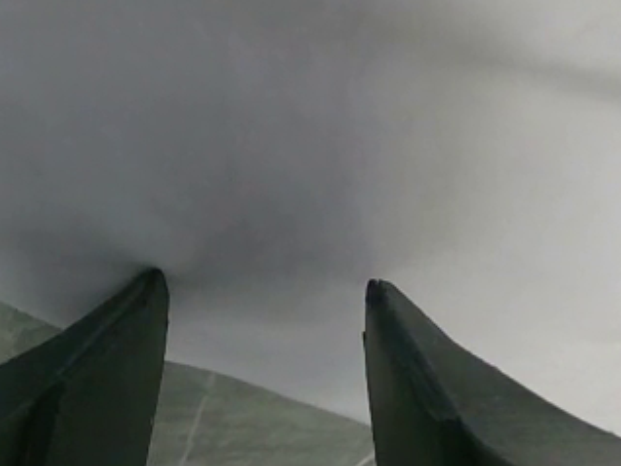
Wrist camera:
Of the surface at (303, 117) and the surface at (424, 355), the one in front from the camera's view is the surface at (424, 355).
Seen from the camera, the white cloth at (256, 24) lies at a depth of 12.1 cm.
The real-world distance between the surface at (96, 217) and the white cloth at (256, 24) is approximately 4.5 cm.
From where the picture was taken, the surface at (96, 217) is about 13.6 cm away.
The picture puts the surface at (174, 201) at a depth of 14.0 cm.
In camera coordinates, the surface at (239, 73) has a depth of 12.6 cm.
The range from the camera to the surface at (344, 73) is 13.3 cm.
The Euclidean distance from the surface at (424, 355) to the surface at (174, 201) measures 5.9 cm.
